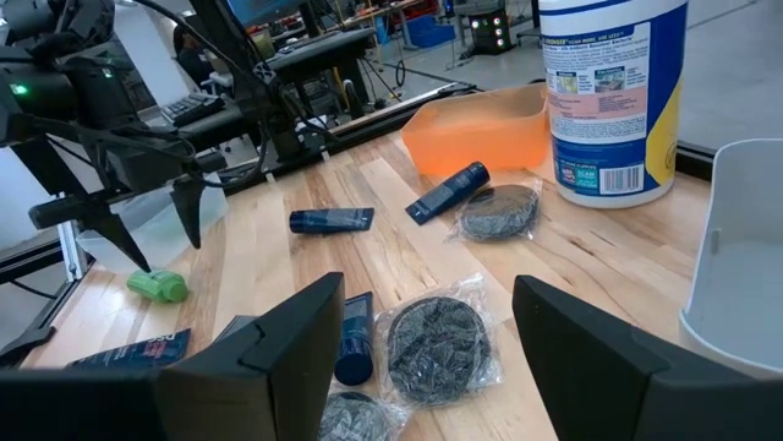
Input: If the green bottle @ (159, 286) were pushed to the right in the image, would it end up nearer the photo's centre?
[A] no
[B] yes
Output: [B] yes
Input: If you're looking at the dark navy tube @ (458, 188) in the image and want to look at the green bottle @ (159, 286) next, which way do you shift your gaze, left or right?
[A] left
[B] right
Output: [A] left
